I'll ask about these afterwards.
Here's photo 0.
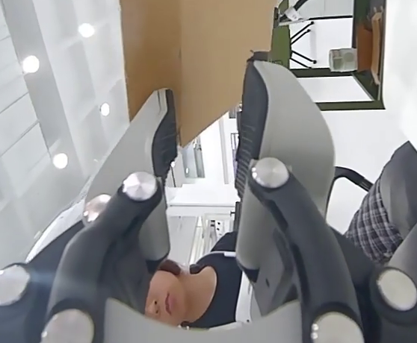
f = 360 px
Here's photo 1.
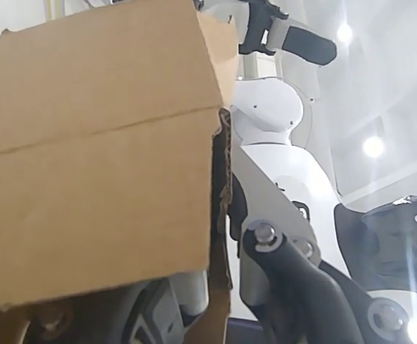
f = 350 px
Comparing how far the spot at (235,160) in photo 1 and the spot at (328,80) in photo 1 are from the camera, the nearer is the spot at (235,160) in photo 1.
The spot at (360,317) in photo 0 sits 0.07 m from the camera.
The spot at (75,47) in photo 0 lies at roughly 4.80 m from the camera.
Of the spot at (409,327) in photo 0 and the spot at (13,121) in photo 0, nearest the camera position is the spot at (409,327) in photo 0.
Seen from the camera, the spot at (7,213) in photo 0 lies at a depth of 4.39 m.
